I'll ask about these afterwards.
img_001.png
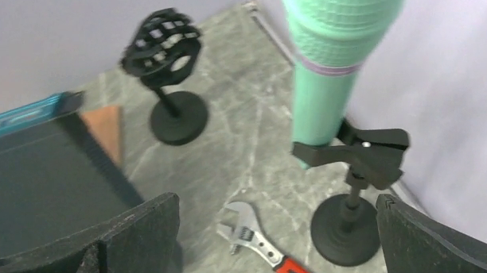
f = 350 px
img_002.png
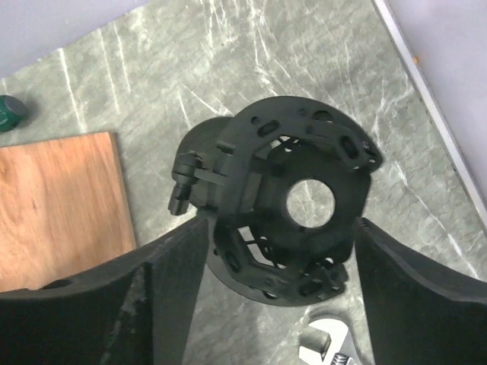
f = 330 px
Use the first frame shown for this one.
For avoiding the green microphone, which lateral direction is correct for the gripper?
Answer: Left
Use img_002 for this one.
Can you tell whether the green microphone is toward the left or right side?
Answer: Left
